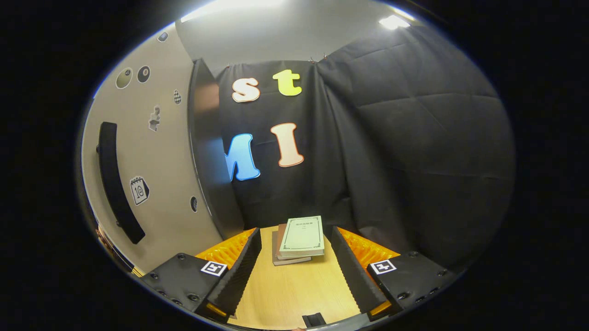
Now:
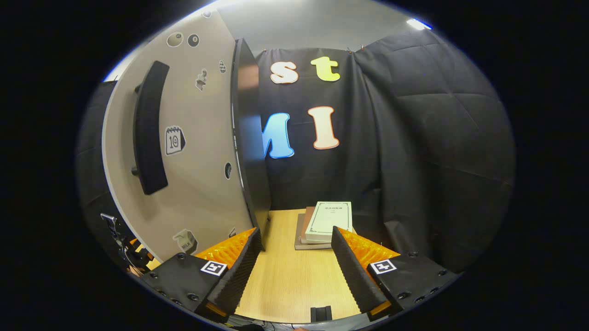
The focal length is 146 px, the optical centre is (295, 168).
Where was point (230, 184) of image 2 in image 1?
[198, 216]
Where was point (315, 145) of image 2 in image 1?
[280, 163]
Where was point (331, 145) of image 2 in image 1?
[295, 162]
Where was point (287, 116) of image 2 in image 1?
[250, 136]
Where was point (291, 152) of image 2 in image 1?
[256, 173]
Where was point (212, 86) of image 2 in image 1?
[167, 121]
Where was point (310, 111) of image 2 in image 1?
[273, 129]
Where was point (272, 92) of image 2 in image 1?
[233, 112]
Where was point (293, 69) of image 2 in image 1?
[255, 85]
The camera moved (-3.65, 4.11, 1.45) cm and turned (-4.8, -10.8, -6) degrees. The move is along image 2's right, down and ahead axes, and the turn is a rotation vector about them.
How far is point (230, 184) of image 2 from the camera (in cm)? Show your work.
In image 1: (198, 216)
Lens distortion: too large to triangulate
Depth by eye ≈ 31.8 cm
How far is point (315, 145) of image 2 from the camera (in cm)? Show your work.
In image 1: (280, 163)
Lens distortion: small
With the camera's turn undone = (280, 163) rotated by (4.8, 10.8, 6) degrees = (309, 151)
Parallax in x = 309 - 315 = -6 px, too small to triangulate
Depth by eye ≈ 84.0 cm
